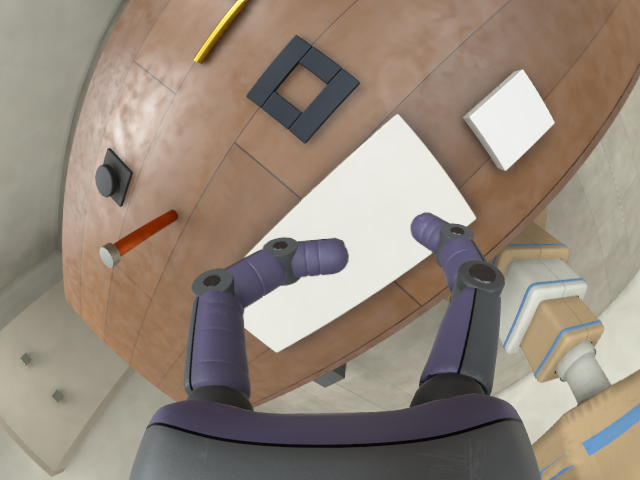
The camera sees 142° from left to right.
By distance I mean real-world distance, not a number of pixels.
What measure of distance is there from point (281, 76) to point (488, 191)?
32.8 centimetres

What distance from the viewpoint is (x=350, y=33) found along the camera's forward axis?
25.7 cm

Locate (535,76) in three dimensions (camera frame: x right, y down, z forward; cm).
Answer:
(31.2, -23.7, 22.5)

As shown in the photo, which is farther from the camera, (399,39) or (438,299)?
(438,299)

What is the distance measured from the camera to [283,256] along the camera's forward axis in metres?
0.11

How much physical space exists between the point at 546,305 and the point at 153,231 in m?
0.90

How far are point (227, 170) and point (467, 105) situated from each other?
0.36 m

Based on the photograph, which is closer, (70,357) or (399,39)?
(399,39)

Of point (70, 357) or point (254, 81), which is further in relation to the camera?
point (70, 357)

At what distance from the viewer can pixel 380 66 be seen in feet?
0.89

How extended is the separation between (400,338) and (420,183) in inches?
54.34

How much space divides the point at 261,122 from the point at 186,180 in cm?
16.3

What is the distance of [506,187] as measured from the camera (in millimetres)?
305

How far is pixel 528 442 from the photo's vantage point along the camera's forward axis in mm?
29

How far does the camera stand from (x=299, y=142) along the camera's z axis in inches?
13.03

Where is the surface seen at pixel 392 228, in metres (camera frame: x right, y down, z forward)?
(0.099, -0.016, 0.341)

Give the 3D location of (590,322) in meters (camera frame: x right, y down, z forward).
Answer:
(0.704, 0.215, 0.377)

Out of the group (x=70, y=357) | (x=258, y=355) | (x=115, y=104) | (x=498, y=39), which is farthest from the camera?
(x=70, y=357)

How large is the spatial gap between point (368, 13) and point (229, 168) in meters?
0.30

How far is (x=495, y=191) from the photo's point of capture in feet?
1.02

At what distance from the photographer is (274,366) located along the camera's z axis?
541mm

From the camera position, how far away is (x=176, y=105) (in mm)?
327

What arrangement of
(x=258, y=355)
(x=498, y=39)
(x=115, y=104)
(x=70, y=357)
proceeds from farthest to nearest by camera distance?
(x=70, y=357) > (x=258, y=355) > (x=115, y=104) > (x=498, y=39)
